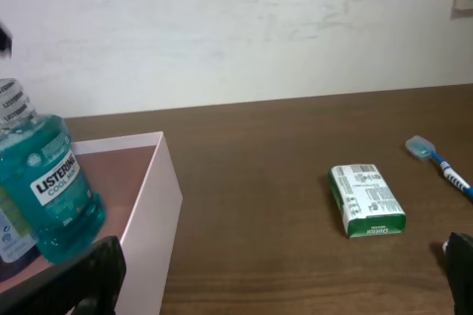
- If the camera may only move in a straight line, which of the bottle @ column 28, row 161 or the toothbrush @ column 421, row 147 is the longer trip to bump?
- The toothbrush
- Someone sharing the camera's viewpoint is told to glance toward the bottle @ column 28, row 161. With 12 o'clock straight ahead, should they glance nearer 3 o'clock or 9 o'clock?
- 9 o'clock
- To reach the toothbrush @ column 421, row 147 starting at the bottle @ column 28, row 161, which would be the wrong way to move in the image, right or left?
- Left
- Which way should the gripper move sideways to back away from the toothbrush @ column 421, row 147, left or right, from the camera's view?
- Left
- Would the toothbrush @ column 421, row 147 need a longer hook than the bottle @ column 28, row 161 to pull it in to the camera?
- Yes
